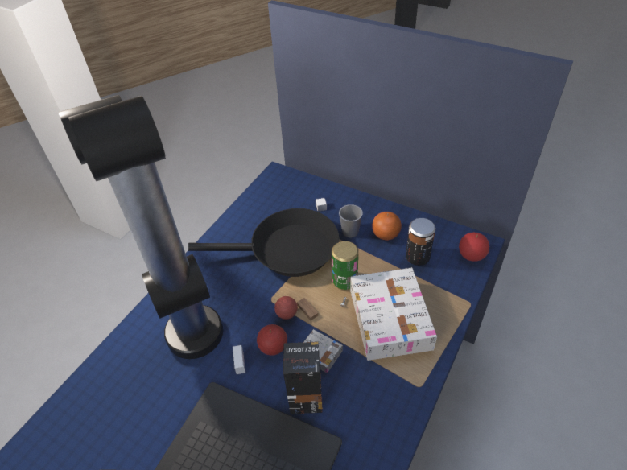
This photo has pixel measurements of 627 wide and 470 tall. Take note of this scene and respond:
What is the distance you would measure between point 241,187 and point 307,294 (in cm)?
142.3

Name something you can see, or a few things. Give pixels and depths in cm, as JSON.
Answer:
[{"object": "cup", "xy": [352, 215], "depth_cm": 146.8}, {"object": "pan", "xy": [287, 242], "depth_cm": 145.6}, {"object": "box", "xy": [392, 314], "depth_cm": 121.1}, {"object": "block", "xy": [307, 309], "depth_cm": 128.8}]

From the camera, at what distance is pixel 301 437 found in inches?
42.30

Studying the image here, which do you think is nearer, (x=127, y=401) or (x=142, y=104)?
(x=142, y=104)

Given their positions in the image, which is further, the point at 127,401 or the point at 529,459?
the point at 529,459

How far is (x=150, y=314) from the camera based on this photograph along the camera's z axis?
131.7 centimetres

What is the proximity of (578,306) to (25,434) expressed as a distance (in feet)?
6.382

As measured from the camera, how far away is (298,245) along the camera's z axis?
4.745ft

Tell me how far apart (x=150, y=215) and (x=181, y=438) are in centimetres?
49.4

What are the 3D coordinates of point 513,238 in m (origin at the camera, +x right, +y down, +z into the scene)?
(0.904, 0.016, 2.337)

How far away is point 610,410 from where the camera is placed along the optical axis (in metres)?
1.782

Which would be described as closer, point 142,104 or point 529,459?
point 142,104

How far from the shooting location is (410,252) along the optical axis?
4.464 feet

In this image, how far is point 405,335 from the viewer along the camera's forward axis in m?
1.171

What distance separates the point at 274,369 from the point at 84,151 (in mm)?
663

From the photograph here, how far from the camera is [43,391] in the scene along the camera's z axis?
6.308ft

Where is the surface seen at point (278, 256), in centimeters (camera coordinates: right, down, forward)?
(-9.7, 5.9, 142.3)

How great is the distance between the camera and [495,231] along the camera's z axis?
5.095 feet
